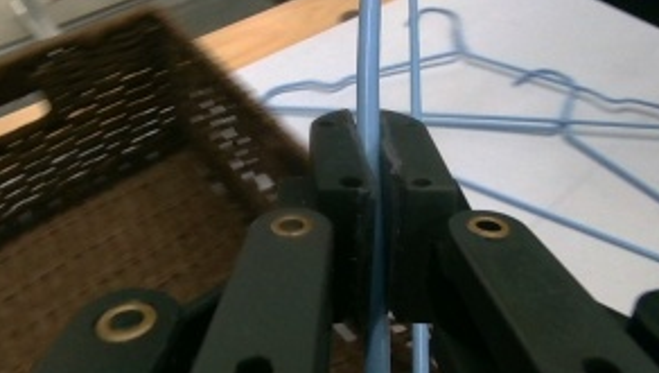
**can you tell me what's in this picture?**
a black gripper is holding a blue hanger, with a brown woven basket on the left and more blue hangers on a white surface behind it.

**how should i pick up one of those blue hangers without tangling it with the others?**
grip it by one straight section and lift it slowly so it doesn't hook onto the rest.

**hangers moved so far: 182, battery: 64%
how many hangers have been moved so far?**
182 hangers have been moved so far.

**From where this photo was taken, how far away is the basket @ 21,206 (metres)?**
Its depth is about 0.350 m.

**Can you tell me which is farther away, the surface at 596,109 or the surface at 161,62?**
The surface at 596,109 sits farther back.

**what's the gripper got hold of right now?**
part of a blue hanger

